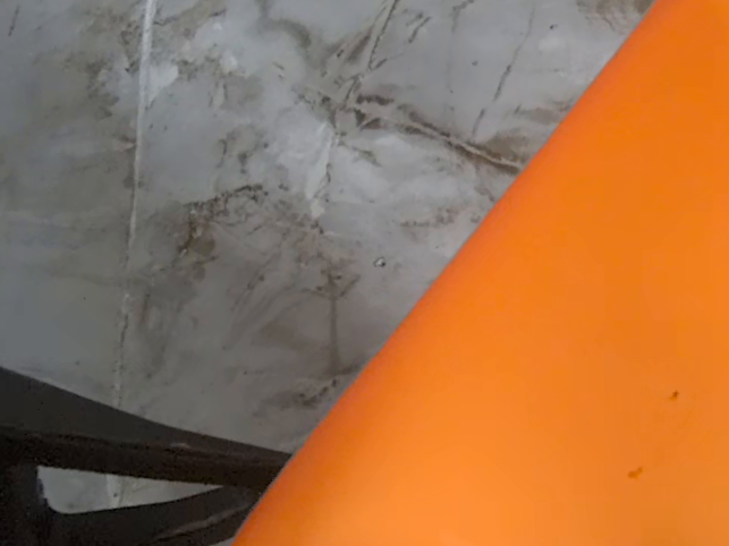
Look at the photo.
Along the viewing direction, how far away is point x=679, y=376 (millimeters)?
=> 99 millimeters.
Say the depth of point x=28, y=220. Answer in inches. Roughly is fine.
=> 15 inches.
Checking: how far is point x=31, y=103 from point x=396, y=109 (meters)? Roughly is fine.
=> 0.22 meters.
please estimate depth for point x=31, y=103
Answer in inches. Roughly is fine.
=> 17 inches.
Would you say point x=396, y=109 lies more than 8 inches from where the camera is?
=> Yep.
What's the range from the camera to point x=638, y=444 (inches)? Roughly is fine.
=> 4 inches.
